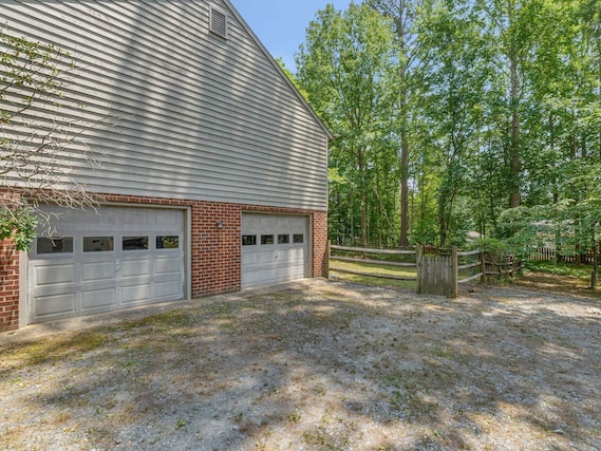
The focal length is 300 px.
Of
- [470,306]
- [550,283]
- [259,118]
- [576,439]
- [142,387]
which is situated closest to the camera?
[576,439]

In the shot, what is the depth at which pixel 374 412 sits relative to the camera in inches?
111

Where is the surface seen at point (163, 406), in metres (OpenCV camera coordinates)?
(-1.33, 1.76, 2.98)

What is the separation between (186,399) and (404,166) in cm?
1863

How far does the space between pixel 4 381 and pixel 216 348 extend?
228cm

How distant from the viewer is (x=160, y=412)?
288cm

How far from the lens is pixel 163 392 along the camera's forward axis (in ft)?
10.6

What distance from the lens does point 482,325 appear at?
17.8 feet

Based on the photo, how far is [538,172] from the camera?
46.4ft

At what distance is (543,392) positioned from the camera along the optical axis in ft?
10.4

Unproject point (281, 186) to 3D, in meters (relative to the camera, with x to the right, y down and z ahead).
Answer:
(-0.55, -1.17, 8.94)

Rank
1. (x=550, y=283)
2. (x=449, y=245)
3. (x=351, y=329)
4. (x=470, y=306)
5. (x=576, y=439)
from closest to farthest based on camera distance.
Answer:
1. (x=576, y=439)
2. (x=351, y=329)
3. (x=470, y=306)
4. (x=550, y=283)
5. (x=449, y=245)

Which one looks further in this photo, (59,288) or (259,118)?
(259,118)

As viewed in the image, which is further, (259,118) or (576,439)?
(259,118)

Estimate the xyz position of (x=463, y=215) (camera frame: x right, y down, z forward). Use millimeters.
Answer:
(11125, -655, 19880)

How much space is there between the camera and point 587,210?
775cm

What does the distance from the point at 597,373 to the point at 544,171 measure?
45.8ft

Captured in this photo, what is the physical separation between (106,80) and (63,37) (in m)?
0.80

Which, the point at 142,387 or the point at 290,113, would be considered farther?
the point at 290,113

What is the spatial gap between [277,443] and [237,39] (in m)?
8.65

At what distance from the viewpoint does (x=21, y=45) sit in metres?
4.82

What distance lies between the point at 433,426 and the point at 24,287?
20.4ft

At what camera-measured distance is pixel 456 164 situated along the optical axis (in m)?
15.5
